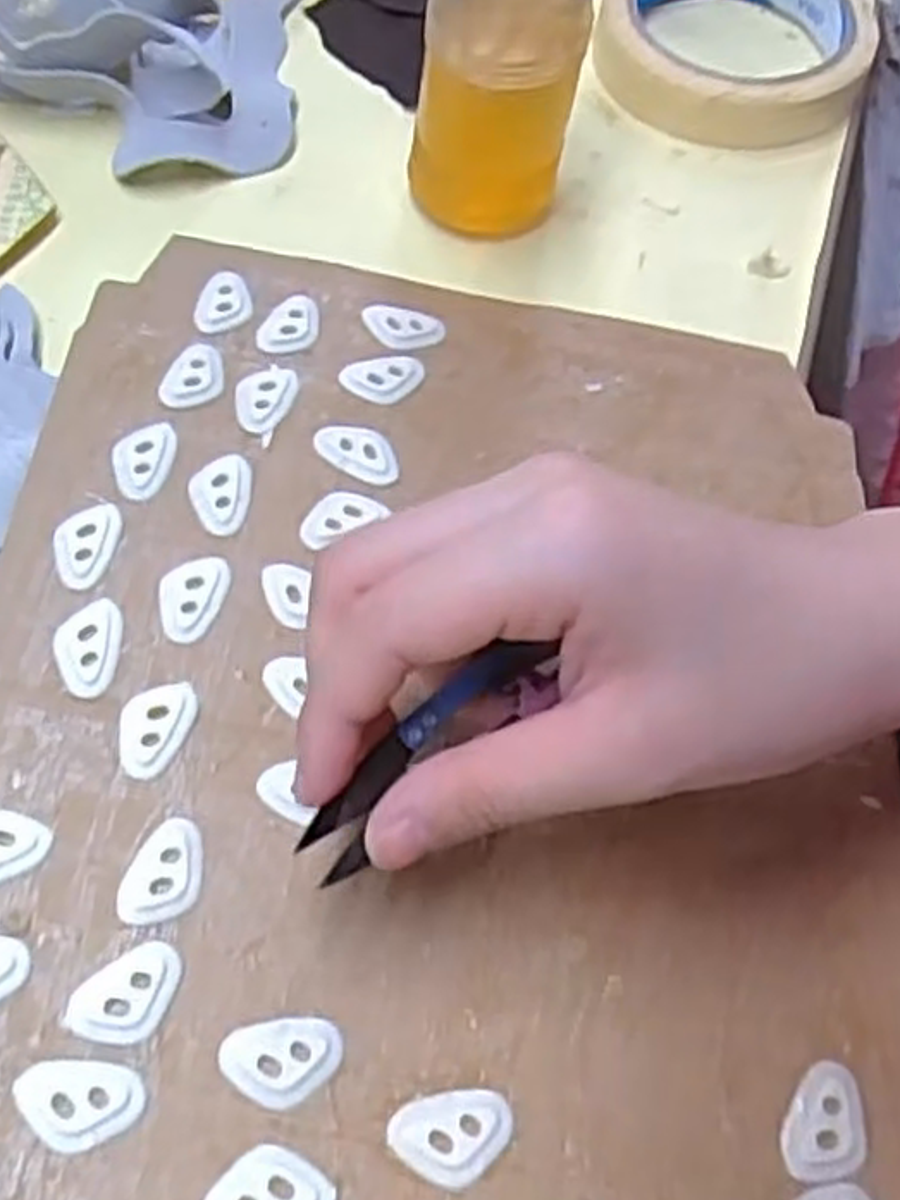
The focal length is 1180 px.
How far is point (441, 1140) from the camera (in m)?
0.24
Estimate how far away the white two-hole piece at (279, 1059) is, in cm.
25.1
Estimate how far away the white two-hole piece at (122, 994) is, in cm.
25.5
